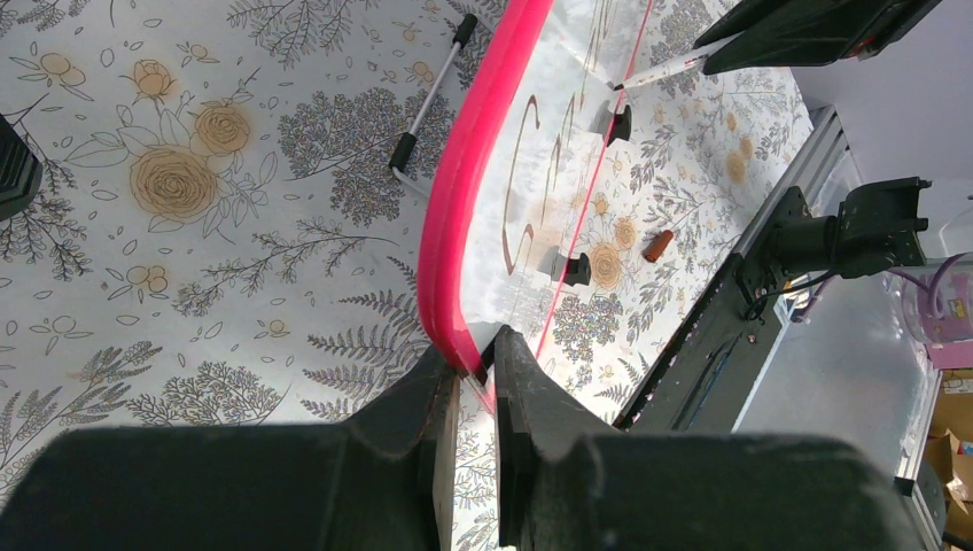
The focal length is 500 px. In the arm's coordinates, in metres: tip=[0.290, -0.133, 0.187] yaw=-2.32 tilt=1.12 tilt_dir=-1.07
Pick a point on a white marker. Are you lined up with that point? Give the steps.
White marker: at (691, 60)
Spot straight below the gripper: (325, 347)
Error right in the picture ≈ 0.182 m
Error up in the picture ≈ 0.179 m
Picture right, in the arm's axes = (cos(yaw), sin(yaw)) = (cos(-2.32), sin(-2.32)) = (-0.681, -0.732)
Picture up, in the arm's axes = (-sin(yaw), cos(yaw)) = (0.732, -0.681)
Move = error right * picture right + error up * picture up = 0.182 * (-0.681, -0.732) + 0.179 * (0.732, -0.681) = (0.007, -0.255) m
Goal = tip + move = (0.290, -0.133) + (0.007, -0.255) = (0.297, -0.388) m
Distance to move = sqrt(0.007^2 + (-0.255)^2) = 0.255 m
Lined up (within 0.02 m)? 0.255 >= 0.02, so no
